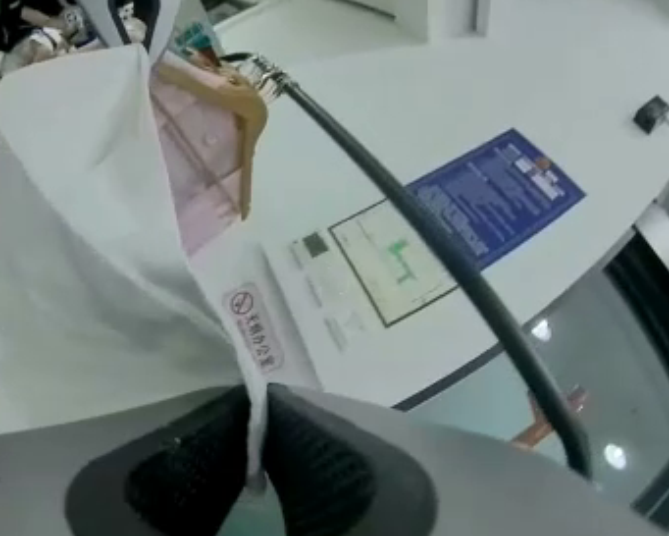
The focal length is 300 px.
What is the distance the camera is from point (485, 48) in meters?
1.057

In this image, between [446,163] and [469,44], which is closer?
[446,163]

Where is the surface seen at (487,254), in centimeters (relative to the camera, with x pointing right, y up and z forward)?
(36.1, 2.8, 69.2)

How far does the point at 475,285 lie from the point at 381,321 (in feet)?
1.316

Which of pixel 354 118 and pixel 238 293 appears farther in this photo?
pixel 354 118

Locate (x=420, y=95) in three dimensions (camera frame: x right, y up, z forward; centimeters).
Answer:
(32.6, 59.3, 96.0)

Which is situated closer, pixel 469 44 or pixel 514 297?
pixel 514 297

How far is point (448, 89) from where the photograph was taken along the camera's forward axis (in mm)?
959

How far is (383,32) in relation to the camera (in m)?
1.213

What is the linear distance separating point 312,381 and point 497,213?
0.600m

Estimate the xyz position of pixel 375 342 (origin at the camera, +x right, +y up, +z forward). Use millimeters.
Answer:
(90, -159, 646)

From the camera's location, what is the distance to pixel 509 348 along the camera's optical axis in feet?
0.827

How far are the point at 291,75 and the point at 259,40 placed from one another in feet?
1.887

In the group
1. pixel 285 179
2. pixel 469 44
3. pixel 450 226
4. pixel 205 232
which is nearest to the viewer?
pixel 205 232

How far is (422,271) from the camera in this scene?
69.5 cm

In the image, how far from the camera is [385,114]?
93.7 cm

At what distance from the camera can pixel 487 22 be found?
1.057 meters

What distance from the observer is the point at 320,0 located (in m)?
1.537

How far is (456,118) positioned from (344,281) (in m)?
0.651

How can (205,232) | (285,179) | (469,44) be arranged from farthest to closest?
(469,44), (285,179), (205,232)

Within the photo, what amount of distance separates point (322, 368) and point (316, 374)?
18 mm

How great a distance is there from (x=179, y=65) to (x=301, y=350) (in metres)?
0.605

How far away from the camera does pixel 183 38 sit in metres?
0.403
